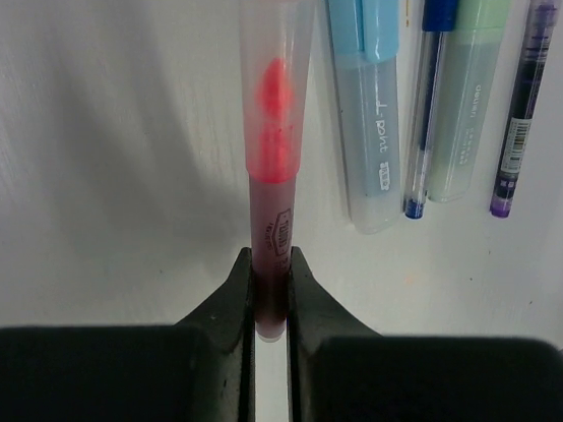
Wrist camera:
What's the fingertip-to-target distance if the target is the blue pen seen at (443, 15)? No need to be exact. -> Approximately 11 cm.
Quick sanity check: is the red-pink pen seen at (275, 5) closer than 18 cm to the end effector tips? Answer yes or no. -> Yes
